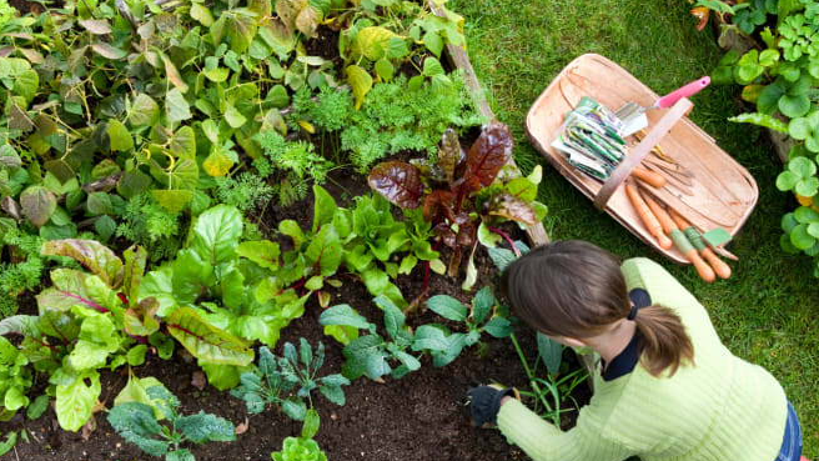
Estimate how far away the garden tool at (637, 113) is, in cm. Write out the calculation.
Opposite edges: (619, 129), (710, 77)
True span across the view ≈ 41.7 cm
Span in the image = √((710 - 619)² + (129 - 77)²) = 105 px
Focal length ≈ 830 px
Depth = focal length × true span / span in the image = 830 × 41.7 / 105 = 329.6 cm
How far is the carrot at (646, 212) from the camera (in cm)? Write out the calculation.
Opposite edges: (625, 182), (666, 248)
True span across the view ≈ 30.2 cm
Span in the image = √((666 - 625)² + (248 - 182)²) = 78 px
Depth = focal length × true span / span in the image = 830 × 30.2 / 78 = 321.4 cm
